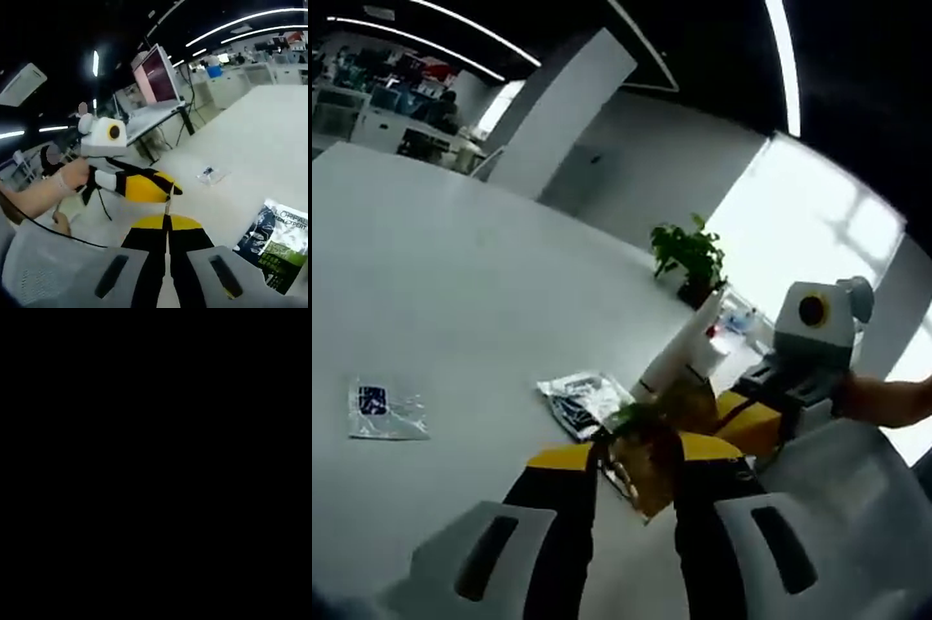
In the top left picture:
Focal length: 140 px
depth at point (198,124): 252.8 centimeters
the monitor at (157,74) depth from viewpoint: 46.7 centimeters
point (233,94) distance to camera: 199.1 centimeters
range to point (181,167): 38.4 centimeters
point (203,101) minus point (144,214) depth: 290.8 centimeters
estimated depth of point (223,230): 17.0 centimeters
